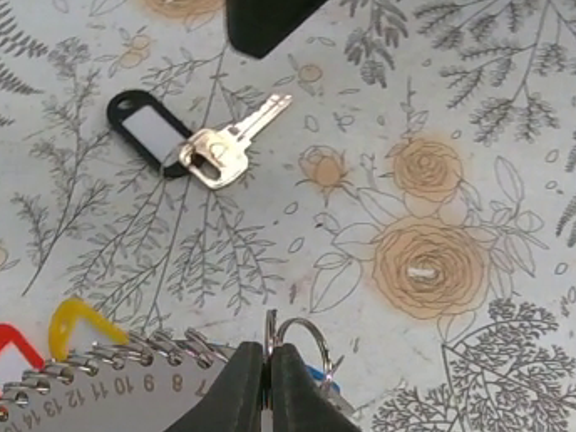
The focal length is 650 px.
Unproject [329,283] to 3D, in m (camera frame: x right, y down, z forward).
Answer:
(0.014, 0.024, 0.226)

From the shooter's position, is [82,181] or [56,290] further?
[82,181]

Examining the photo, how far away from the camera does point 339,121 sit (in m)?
0.261

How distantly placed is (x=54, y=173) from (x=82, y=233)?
0.031 m

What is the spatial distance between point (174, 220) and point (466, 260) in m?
0.106

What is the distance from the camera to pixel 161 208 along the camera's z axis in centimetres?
24.4

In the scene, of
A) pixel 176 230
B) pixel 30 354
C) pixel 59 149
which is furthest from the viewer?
pixel 59 149

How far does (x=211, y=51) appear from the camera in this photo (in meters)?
0.282

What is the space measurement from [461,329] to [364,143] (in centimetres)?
8.2

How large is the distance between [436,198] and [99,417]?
14.3 cm

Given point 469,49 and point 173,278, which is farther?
point 469,49

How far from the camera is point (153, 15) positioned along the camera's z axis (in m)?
0.293

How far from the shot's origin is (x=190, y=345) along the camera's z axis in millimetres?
160

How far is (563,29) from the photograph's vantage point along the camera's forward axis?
28.2 cm

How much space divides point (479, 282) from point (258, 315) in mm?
77

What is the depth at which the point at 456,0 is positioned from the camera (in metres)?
0.292

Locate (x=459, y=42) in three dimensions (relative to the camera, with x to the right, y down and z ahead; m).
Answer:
(0.072, -0.072, 0.280)

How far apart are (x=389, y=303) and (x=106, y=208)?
0.110m

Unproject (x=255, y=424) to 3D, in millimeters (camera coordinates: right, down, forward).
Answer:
(-5, 32, 99)

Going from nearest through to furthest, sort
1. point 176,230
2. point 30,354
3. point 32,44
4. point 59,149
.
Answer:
point 30,354 → point 176,230 → point 59,149 → point 32,44

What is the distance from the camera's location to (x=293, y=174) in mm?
250

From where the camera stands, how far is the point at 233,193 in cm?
24.6
